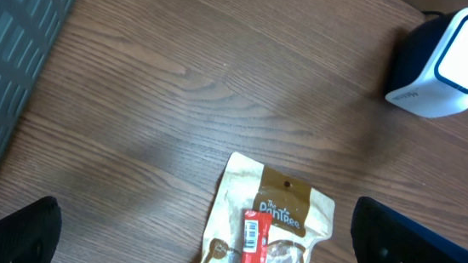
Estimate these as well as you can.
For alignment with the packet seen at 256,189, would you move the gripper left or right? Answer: right
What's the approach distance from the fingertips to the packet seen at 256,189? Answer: 182 millimetres
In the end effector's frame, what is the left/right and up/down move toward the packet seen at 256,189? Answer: right: 64 millimetres and down: 149 millimetres
